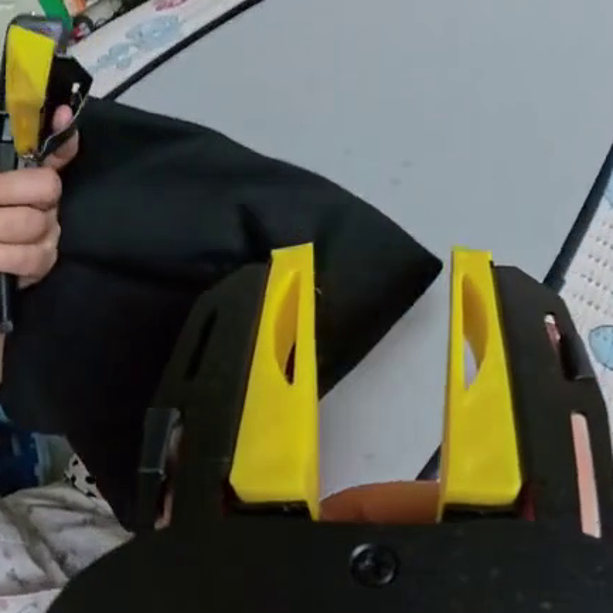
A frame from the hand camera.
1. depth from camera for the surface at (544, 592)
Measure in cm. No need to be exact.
From the lens, the surface at (544, 592) is about 4 cm away.
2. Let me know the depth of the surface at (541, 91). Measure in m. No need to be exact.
In camera coordinates, the surface at (541, 91) has a depth of 0.33 m.
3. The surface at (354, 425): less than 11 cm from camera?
No
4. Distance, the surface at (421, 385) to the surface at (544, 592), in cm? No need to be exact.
The distance from the surface at (421, 385) to the surface at (544, 592) is 22 cm.
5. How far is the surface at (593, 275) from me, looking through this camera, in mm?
The surface at (593, 275) sits 254 mm from the camera.
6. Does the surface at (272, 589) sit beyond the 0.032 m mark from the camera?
Yes
